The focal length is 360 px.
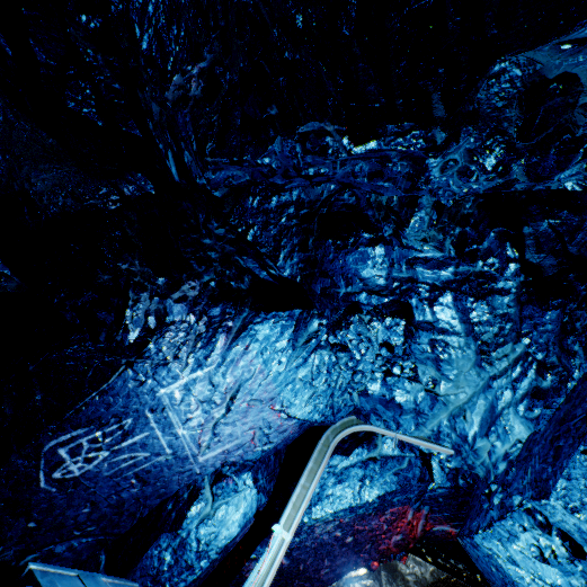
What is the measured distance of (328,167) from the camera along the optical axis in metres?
2.36

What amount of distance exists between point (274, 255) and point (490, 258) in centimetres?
230

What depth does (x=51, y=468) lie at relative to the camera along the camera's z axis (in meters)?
3.68

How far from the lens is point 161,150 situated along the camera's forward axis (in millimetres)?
2863

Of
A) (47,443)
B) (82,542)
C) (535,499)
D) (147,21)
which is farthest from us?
(82,542)

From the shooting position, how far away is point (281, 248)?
4240 millimetres

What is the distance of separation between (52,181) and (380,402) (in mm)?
4470

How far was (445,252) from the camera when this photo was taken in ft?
12.0

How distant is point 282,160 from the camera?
243 centimetres

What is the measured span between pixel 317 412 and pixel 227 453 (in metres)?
1.29

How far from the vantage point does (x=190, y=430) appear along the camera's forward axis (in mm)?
4285

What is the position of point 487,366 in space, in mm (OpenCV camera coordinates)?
(2055, 779, 3770)

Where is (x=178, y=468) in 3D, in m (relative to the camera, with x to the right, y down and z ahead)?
(-1.39, 2.13, 4.39)

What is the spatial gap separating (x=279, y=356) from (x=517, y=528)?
9.48 feet

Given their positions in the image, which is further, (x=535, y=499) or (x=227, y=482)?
(x=227, y=482)

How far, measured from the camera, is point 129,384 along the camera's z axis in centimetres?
374

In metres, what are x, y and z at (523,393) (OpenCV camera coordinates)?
(2.30, 1.01, 3.55)

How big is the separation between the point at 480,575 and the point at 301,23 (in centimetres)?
1047

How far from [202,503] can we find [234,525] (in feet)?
1.75

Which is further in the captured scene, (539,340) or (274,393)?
(274,393)

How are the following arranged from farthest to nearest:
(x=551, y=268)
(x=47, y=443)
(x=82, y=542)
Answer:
(x=82, y=542), (x=47, y=443), (x=551, y=268)

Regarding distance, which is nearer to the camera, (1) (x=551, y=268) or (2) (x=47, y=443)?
(1) (x=551, y=268)

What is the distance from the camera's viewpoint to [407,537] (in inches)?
209
